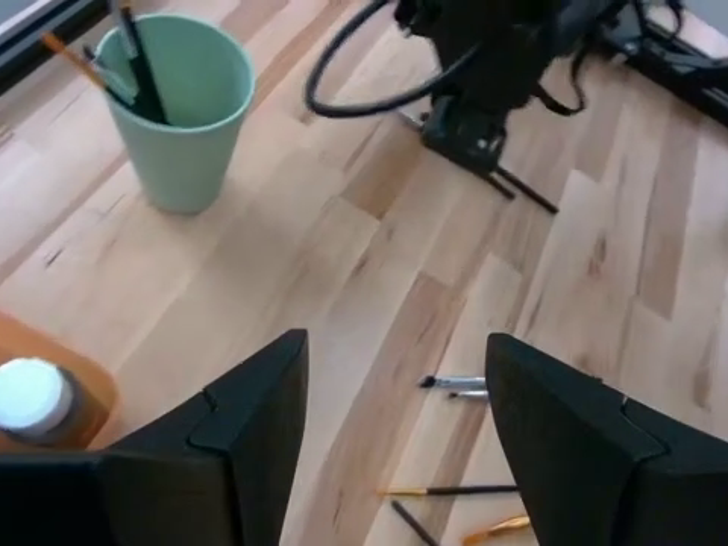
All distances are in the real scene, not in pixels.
How far are the spot at pixel column 349, row 439 and the spot at pixel column 119, row 404 from each other? No need to be exact.
roughly 14 cm
Would you say the spot at pixel column 334, row 82 or the spot at pixel column 449, row 143 is farther from the camera?
the spot at pixel column 334, row 82
What depth would a depth sensor at the camera report for the spot at pixel column 119, row 404? No need to be exact.
roughly 28 cm
Is the spot at pixel column 82, row 443 nearer the camera than the spot at pixel column 466, row 326 is? (Y/N)
Y
